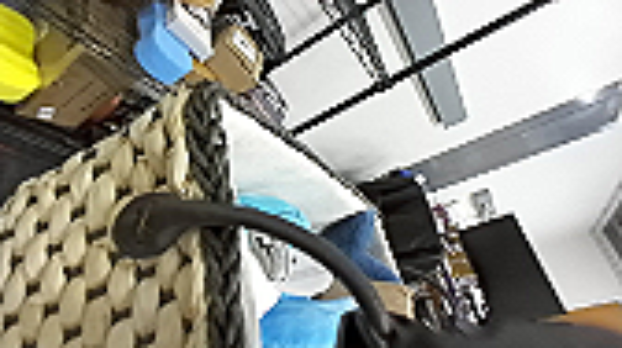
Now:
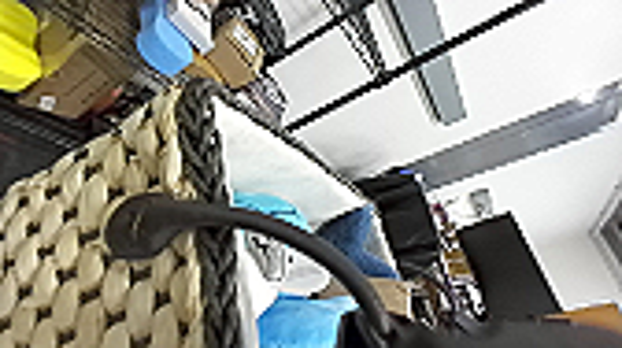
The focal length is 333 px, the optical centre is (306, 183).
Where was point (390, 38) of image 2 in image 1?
[390, 42]
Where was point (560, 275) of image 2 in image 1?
[564, 276]
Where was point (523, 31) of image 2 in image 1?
[525, 35]
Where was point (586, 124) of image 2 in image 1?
[587, 124]
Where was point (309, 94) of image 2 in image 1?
[312, 98]
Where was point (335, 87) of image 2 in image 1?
[337, 90]
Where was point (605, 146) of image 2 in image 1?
[606, 145]
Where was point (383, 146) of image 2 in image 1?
[384, 149]
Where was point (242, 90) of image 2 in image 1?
[242, 97]
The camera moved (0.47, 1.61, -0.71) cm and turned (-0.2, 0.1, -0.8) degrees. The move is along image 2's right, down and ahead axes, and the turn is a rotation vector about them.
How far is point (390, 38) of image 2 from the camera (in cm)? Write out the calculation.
Same point in image 1: (390, 42)
Lens distortion: small
Corrected for the turn = (390, 42) rotated by (0.2, -0.1, 0.8) degrees = (391, 42)
Parallax in y = 42 - 38 = 4 px, too small to triangulate
Depth: about 125.6 cm
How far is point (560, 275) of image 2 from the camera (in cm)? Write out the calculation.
Same point in image 1: (564, 276)
Lens distortion: small
Corrected for the turn = (564, 276) rotated by (0.2, -0.1, 0.8) degrees = (562, 278)
Parallax in y = 278 - 275 = 3 px, too small to triangulate
Depth: about 389.1 cm
